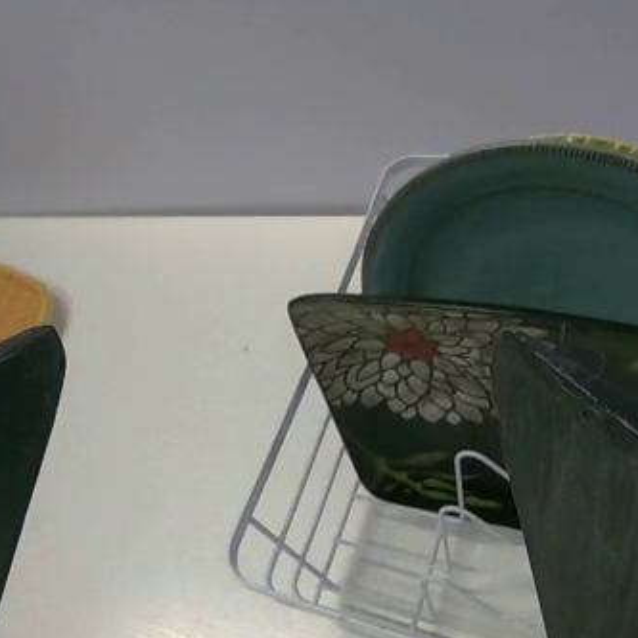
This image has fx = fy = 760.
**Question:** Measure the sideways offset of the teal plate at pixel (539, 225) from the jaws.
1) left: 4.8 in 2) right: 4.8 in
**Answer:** 2)

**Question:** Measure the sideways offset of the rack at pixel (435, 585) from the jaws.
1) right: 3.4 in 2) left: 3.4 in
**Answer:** 1)

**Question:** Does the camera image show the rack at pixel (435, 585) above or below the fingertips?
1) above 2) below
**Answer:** 2)

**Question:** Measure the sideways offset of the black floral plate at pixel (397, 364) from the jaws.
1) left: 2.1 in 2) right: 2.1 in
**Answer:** 2)

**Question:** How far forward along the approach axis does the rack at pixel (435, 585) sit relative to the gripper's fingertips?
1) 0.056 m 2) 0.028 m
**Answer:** 1)

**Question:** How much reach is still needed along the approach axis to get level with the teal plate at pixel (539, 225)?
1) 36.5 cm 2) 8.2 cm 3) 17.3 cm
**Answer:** 3)

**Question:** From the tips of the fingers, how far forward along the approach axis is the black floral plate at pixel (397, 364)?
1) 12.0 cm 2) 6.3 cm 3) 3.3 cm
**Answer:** 1)

